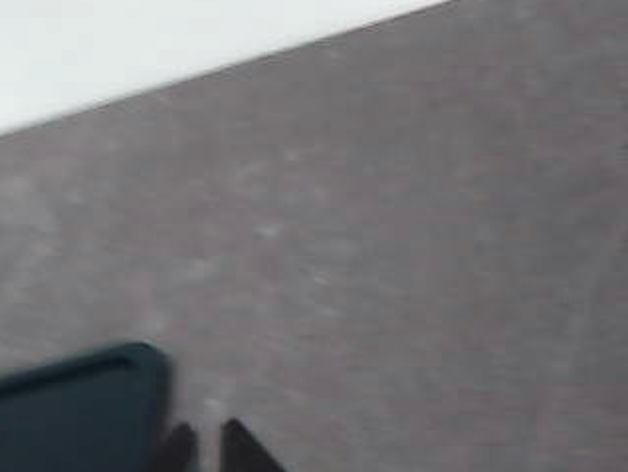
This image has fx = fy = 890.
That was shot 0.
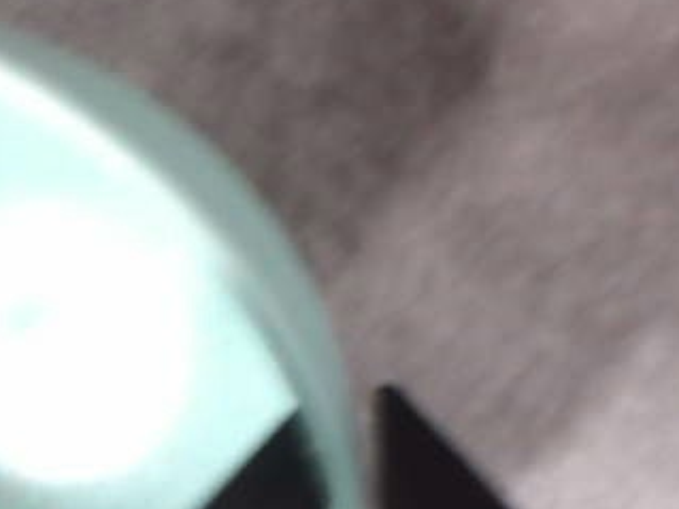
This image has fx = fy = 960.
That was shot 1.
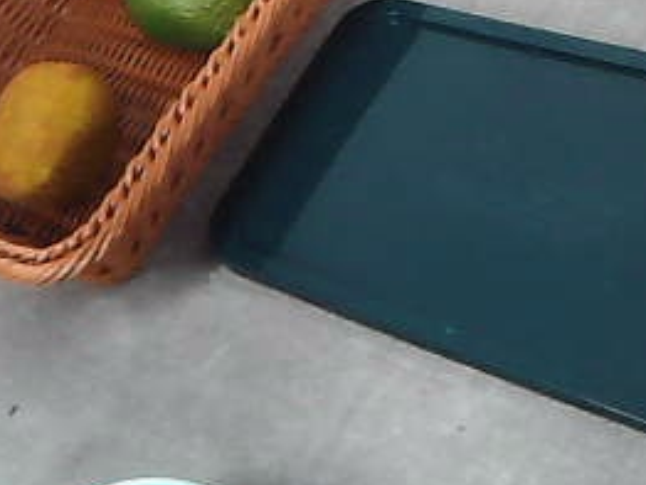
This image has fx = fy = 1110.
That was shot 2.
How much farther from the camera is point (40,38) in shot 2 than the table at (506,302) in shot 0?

202 millimeters.

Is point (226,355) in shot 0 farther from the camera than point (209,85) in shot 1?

Yes.

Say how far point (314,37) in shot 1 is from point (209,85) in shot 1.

17 millimeters.

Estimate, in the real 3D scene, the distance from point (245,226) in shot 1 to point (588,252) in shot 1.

48 millimeters.

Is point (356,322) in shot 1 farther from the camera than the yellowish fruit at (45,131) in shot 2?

No.

